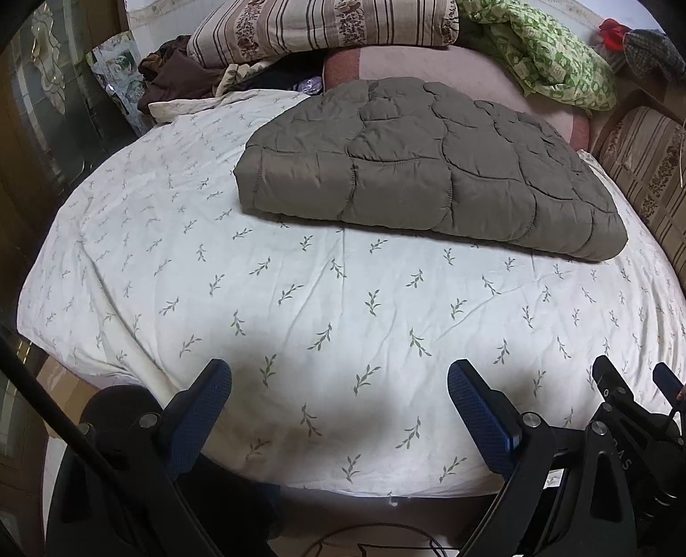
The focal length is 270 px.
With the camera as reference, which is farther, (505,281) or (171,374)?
(505,281)

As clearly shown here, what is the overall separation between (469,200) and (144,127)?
1.14 m

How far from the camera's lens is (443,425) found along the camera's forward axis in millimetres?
174

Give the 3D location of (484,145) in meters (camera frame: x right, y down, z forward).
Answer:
(0.157, -0.148, 0.250)

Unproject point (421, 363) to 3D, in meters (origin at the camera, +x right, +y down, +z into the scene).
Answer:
(0.061, 0.066, 0.201)

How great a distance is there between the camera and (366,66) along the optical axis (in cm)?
53.7

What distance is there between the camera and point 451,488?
156mm

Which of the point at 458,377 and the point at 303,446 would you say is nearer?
the point at 458,377

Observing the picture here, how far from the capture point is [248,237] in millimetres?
290

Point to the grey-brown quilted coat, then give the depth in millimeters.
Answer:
[422,173], 239 millimeters

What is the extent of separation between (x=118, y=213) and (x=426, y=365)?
498 mm

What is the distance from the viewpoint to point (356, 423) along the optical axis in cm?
18.0

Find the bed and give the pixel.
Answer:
(120, 236)

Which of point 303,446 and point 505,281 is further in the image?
point 505,281

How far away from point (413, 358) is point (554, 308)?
0.579 feet

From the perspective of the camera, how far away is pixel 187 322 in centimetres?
22.0

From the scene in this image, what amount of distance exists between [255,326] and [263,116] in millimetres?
528

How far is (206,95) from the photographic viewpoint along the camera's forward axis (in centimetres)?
57.1

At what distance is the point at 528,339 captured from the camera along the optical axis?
8.12 inches
